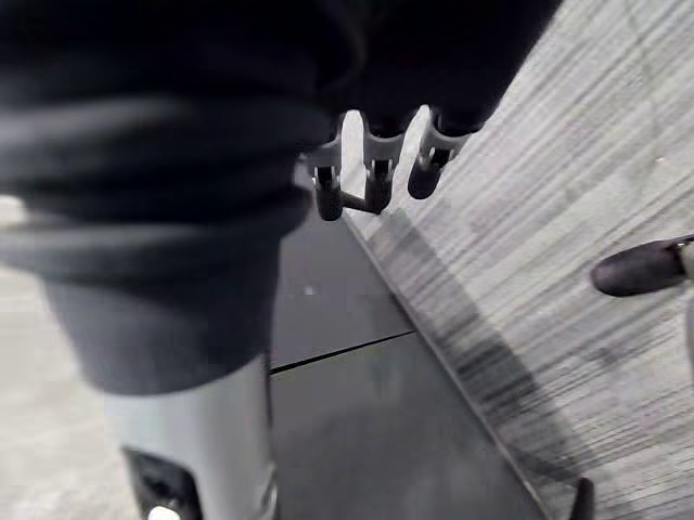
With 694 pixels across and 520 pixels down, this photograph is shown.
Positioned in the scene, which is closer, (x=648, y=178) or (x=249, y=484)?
(x=249, y=484)

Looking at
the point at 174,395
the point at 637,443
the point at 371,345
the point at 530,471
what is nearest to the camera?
the point at 174,395

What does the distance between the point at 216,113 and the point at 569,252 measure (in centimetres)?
65.7

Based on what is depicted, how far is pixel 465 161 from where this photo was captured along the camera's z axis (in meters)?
0.666

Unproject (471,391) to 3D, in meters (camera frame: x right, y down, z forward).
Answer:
(0.275, 0.245, 0.677)

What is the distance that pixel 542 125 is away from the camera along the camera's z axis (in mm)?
573

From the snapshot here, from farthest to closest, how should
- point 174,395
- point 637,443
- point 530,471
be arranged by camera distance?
point 530,471, point 637,443, point 174,395

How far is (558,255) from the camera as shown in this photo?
56.8 cm

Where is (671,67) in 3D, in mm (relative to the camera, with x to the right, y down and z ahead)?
(488, -301, 461)

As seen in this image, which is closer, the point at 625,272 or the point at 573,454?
the point at 625,272

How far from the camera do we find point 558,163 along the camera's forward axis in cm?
56.1

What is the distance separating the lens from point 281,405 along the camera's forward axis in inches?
12.68

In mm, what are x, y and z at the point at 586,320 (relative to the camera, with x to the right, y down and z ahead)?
(419, 79, 552)

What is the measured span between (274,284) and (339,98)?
0.150 feet

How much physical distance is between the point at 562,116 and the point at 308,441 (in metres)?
0.638

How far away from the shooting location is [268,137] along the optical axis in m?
0.055

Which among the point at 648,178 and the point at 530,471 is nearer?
the point at 648,178

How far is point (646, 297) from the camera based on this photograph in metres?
0.502

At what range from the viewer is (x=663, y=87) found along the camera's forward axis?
1.541ft

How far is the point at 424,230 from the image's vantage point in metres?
0.733

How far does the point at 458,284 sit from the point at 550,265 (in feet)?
0.550

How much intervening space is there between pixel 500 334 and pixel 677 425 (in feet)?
0.895
